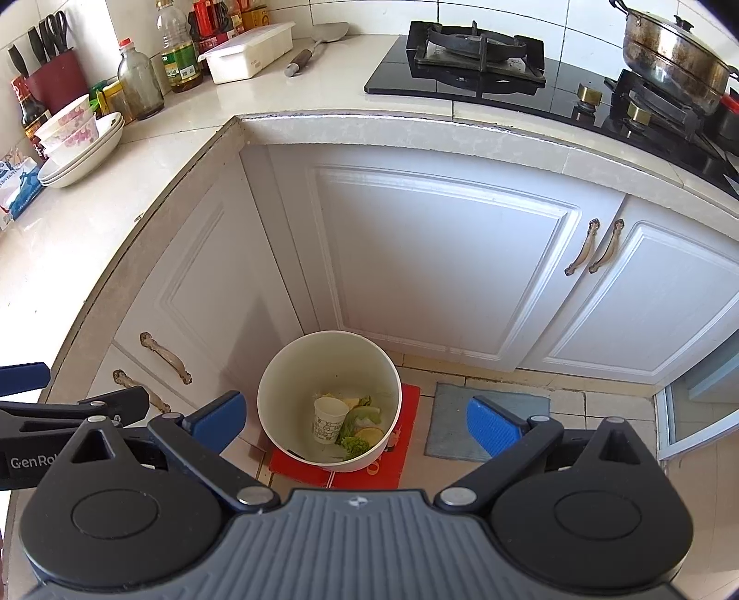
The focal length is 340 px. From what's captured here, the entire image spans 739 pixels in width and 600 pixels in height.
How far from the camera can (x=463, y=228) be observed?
554mm

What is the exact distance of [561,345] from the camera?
0.78 m

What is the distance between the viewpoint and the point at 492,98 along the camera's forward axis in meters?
0.37

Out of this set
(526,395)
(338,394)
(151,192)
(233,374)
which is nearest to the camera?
(151,192)

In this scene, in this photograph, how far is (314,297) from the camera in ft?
2.85

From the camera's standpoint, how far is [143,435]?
0.252 feet

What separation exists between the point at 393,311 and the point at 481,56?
0.60 meters

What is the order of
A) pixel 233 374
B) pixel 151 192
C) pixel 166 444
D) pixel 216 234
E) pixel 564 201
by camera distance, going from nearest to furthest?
pixel 166 444, pixel 151 192, pixel 564 201, pixel 216 234, pixel 233 374

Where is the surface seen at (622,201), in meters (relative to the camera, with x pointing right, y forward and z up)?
(0.411, 0.395, 0.178)

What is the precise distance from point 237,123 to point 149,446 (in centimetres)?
47.2

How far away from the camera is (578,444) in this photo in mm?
75

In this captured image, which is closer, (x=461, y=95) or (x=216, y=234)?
(x=461, y=95)

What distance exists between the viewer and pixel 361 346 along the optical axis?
623 millimetres

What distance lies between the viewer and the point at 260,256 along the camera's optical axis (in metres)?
0.69

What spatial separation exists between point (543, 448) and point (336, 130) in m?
0.44

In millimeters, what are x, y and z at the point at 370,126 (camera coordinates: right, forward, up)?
(17, 391, 243)

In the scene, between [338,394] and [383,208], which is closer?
[383,208]

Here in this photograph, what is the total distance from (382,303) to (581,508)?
30.53 inches

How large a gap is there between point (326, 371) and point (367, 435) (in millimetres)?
168

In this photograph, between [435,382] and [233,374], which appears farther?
[435,382]

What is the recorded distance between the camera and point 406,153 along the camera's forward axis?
1.504 ft

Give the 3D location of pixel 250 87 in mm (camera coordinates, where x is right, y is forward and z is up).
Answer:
(-182, 472, 390)

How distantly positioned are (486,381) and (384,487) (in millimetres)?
512
